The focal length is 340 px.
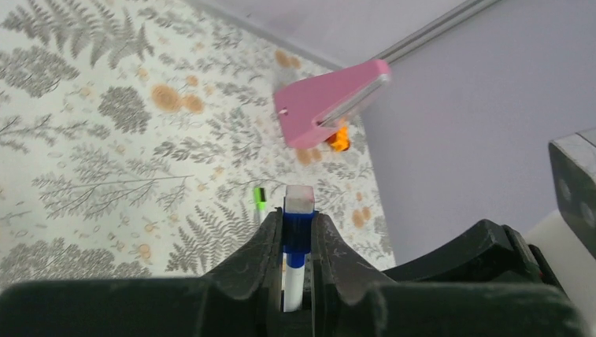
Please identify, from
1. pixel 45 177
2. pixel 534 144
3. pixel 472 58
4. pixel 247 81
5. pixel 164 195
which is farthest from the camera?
pixel 472 58

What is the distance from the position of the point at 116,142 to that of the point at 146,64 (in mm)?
124

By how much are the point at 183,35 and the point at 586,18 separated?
0.69 m

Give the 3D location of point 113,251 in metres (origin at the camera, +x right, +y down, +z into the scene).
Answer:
(-0.191, 0.086, 0.351)

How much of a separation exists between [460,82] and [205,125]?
1.835ft

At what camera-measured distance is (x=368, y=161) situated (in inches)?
31.36

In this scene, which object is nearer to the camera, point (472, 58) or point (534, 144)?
point (534, 144)

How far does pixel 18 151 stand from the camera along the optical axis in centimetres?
32.2

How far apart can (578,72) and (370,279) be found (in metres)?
0.74

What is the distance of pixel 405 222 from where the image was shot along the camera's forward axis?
78.8cm

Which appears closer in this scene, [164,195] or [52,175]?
[52,175]

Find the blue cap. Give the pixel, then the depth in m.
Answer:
[298, 227], 0.132 m

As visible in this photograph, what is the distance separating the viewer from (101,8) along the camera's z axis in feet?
1.42

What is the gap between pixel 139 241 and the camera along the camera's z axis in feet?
1.22

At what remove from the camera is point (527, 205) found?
63.2 centimetres

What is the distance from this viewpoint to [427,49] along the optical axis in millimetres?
787

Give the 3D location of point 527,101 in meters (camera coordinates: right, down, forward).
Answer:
(0.445, -0.129, 0.645)

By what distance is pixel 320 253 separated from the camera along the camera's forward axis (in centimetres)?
9.6
